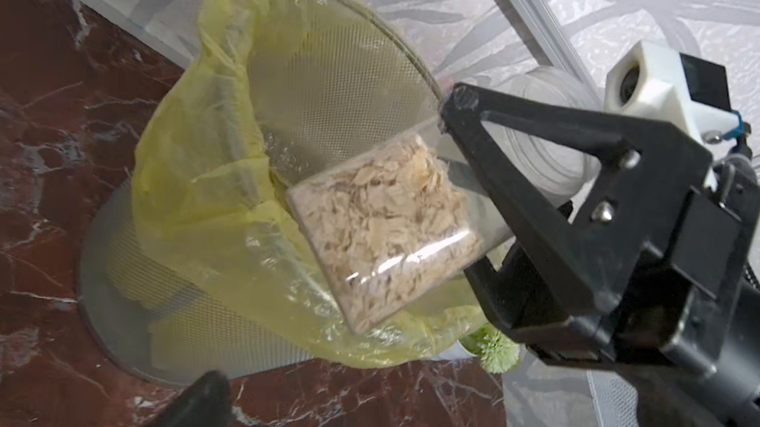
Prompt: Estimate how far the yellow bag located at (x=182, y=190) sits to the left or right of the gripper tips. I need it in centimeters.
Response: left 11.8 cm

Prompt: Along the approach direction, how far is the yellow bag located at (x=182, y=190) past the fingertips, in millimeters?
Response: about 103 mm

